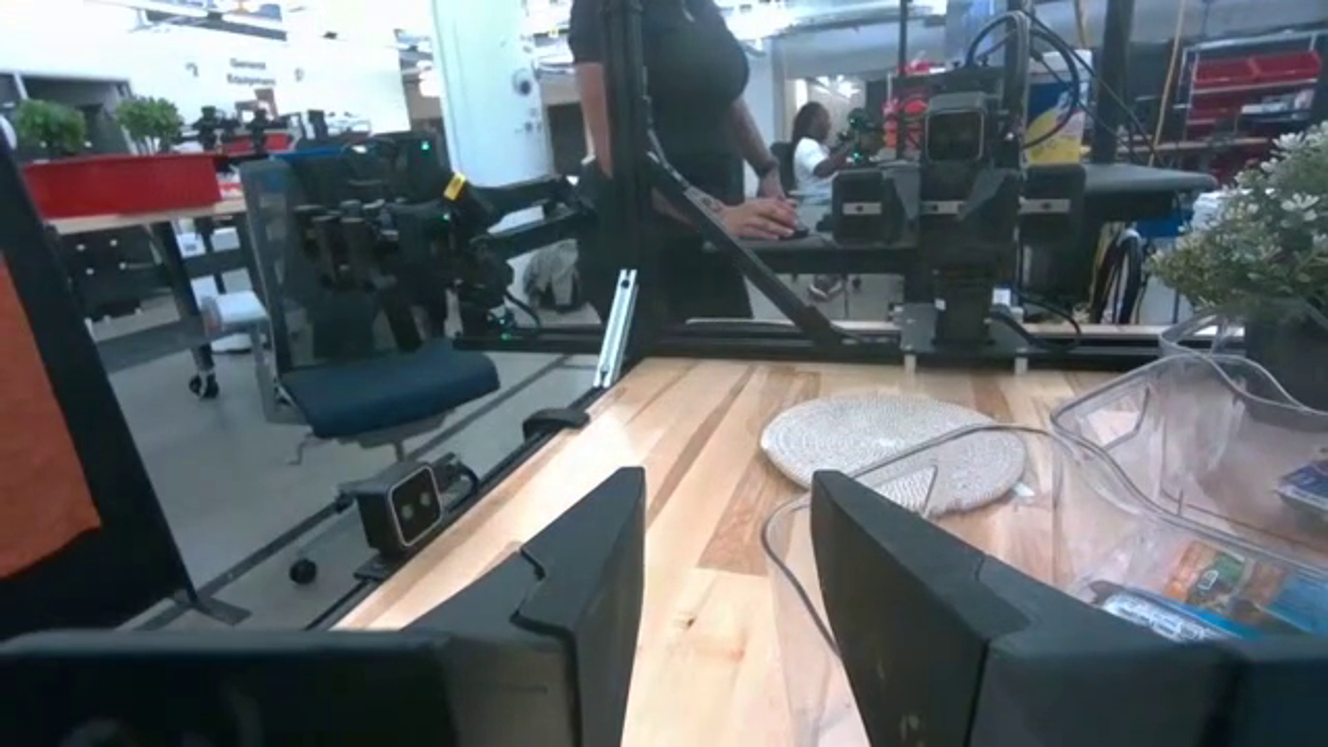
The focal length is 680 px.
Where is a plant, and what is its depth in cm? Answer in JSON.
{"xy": [150, 121], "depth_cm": 252.2}
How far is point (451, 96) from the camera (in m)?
3.784
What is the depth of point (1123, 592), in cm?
32.9
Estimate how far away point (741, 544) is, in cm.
43.3
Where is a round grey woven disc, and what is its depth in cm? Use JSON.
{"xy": [841, 432], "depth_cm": 56.3}
